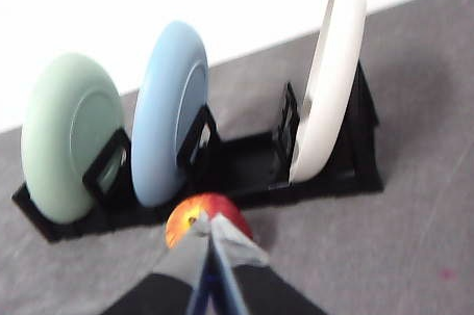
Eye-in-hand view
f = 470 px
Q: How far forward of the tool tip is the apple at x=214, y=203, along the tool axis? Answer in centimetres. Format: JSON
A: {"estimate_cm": 23.0}
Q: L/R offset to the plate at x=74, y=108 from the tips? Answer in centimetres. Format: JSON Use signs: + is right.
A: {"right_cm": -14.3}
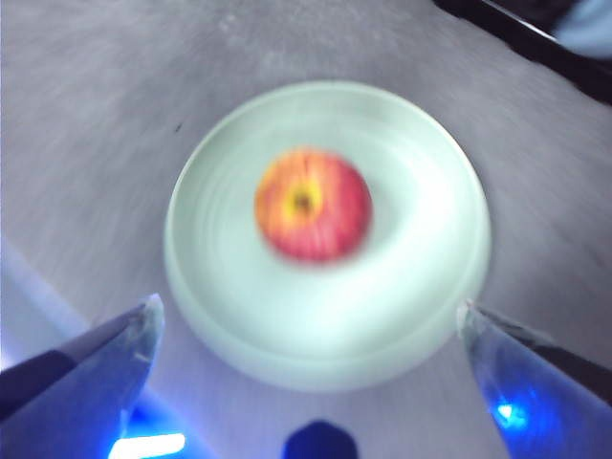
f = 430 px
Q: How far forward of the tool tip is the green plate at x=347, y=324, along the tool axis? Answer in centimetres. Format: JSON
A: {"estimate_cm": 11.6}
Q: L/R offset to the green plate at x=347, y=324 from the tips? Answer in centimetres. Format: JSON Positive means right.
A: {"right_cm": 2.2}
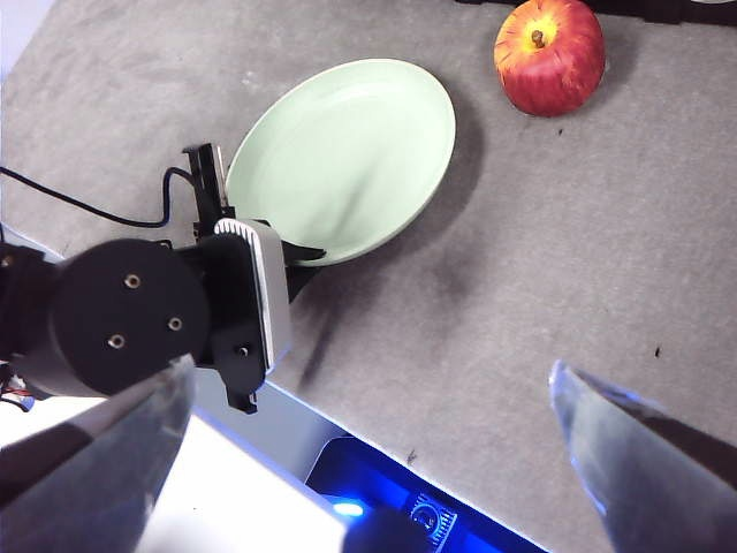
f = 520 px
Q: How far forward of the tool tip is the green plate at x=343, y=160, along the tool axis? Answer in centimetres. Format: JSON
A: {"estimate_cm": 33.8}
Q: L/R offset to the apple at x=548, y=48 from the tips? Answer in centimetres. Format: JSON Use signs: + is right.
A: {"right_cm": 10.8}
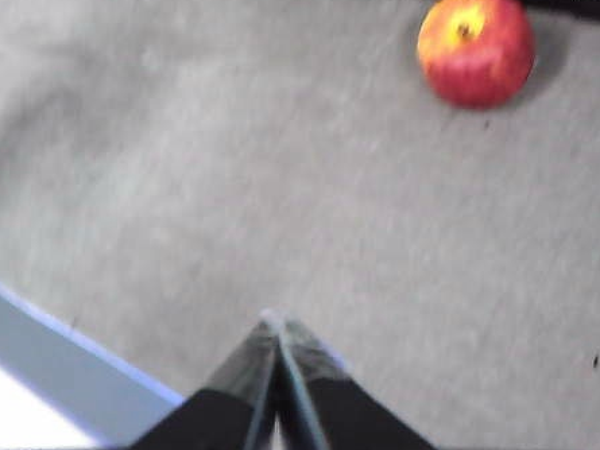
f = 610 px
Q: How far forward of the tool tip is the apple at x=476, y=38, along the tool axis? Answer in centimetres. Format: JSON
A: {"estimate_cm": 26.7}
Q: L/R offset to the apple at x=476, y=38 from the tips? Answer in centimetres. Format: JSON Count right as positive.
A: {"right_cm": 12.0}
